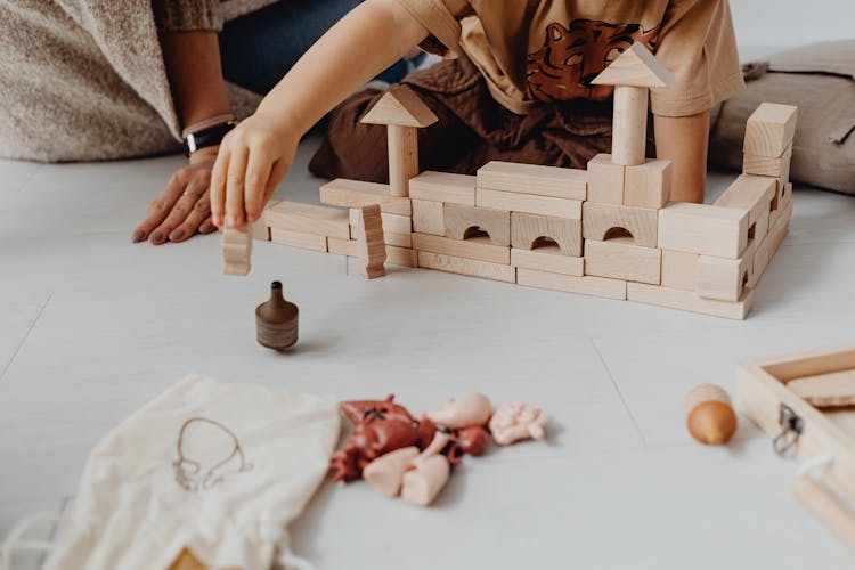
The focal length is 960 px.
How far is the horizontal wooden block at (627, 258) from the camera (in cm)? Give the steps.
Opposite edges: (584, 253), (660, 264)
Real span: about 8.2 cm
Span in pixels = sqrt((660 - 584)^2 + (264 - 253)^2) = 77 px
Distance = focal length * real span / span in pixels = 960 * 8.2 / 77 = 102.2 cm
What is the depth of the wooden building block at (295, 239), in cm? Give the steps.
Opposite edges: (270, 235), (327, 244)
Real span: about 7.3 cm
Span in pixels = sqrt((327 - 270)^2 + (244 - 235)^2) = 58 px
Distance = focal length * real span / span in pixels = 960 * 7.3 / 58 = 120.8 cm
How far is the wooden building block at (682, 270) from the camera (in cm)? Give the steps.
Opposite edges: (679, 251), (679, 289)
Real span: about 4.0 cm
Span in pixels = 289 - 251 = 38 px
Distance = focal length * real span / span in pixels = 960 * 4.0 / 38 = 101.1 cm
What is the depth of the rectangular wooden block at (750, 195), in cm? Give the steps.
Opposite edges: (714, 203), (777, 203)
Real span: about 6.9 cm
Span in pixels = 777 - 714 = 63 px
Distance = focal length * real span / span in pixels = 960 * 6.9 / 63 = 105.1 cm
